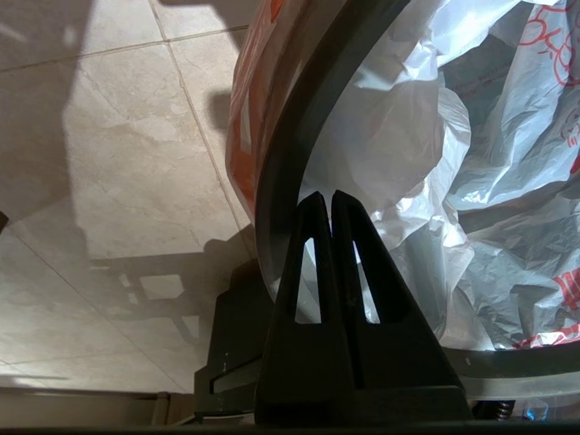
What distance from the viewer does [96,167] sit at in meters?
0.460

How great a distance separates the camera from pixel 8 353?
816mm

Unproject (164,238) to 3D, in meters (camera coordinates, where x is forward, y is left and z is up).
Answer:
(0.551, 0.176, -0.030)

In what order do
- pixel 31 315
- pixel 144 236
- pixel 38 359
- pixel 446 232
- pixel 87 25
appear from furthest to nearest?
1. pixel 38 359
2. pixel 31 315
3. pixel 144 236
4. pixel 87 25
5. pixel 446 232

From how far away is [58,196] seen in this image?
493 mm

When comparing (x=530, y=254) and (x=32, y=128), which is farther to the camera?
(x=32, y=128)

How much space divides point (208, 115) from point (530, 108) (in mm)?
293

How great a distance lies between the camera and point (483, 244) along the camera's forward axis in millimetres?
222

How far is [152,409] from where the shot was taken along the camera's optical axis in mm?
947

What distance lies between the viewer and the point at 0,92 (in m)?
0.390

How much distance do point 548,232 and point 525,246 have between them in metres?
0.014

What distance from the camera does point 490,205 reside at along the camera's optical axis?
0.234 meters

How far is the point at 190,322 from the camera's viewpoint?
0.721 meters

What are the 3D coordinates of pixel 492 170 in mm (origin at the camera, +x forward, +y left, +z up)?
(234, -121, 28)

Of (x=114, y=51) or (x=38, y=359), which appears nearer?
(x=114, y=51)

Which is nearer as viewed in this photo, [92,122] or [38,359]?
[92,122]

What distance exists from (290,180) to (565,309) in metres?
0.180

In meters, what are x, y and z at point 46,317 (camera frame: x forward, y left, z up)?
(0.707, 0.441, -0.181)

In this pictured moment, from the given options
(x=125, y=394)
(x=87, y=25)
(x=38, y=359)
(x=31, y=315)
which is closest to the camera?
(x=87, y=25)

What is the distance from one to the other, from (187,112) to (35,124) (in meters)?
0.165

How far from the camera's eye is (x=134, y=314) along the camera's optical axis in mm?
702

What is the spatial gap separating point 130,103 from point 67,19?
0.087 metres

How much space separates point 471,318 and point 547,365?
0.139ft
